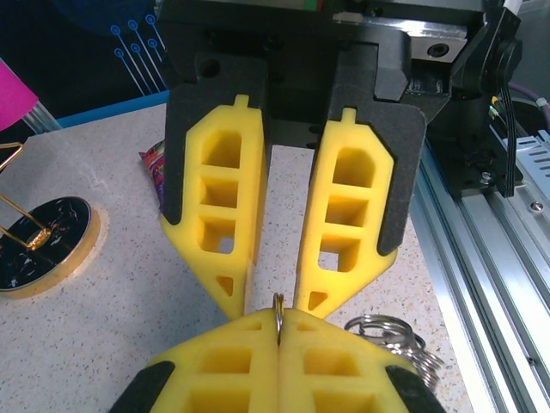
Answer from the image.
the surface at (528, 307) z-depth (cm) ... 26.6
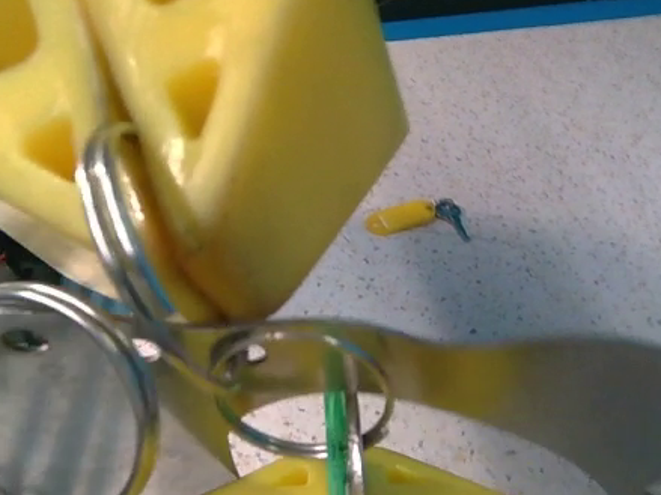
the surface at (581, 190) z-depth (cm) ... 41.2
